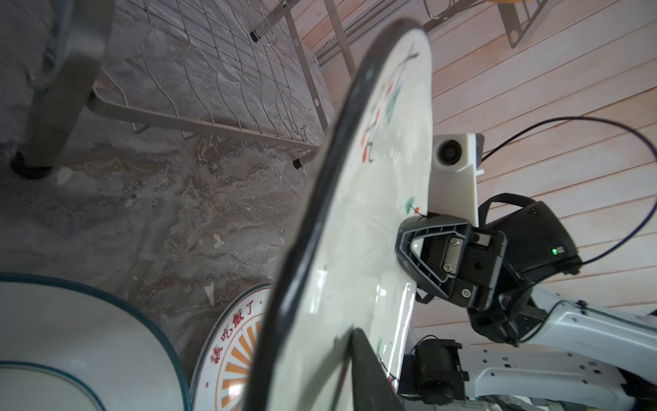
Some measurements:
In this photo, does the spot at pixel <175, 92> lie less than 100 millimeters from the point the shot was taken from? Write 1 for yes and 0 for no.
0
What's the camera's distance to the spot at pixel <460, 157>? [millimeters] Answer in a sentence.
I'd say 198 millimeters.
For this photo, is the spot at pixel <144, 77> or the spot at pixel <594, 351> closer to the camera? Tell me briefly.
The spot at pixel <144, 77>, by the look of it.
